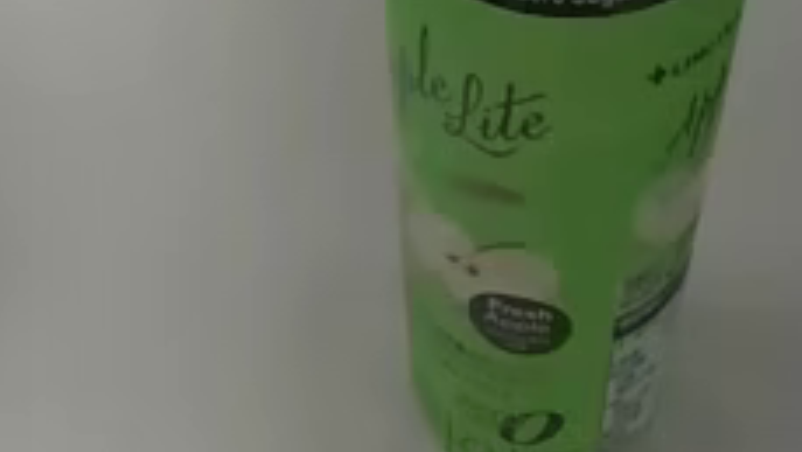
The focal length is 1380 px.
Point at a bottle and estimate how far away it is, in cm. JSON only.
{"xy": [565, 5], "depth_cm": 21.4}
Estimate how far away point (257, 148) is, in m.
0.402
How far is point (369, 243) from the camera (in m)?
0.384
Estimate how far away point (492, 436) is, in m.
0.316
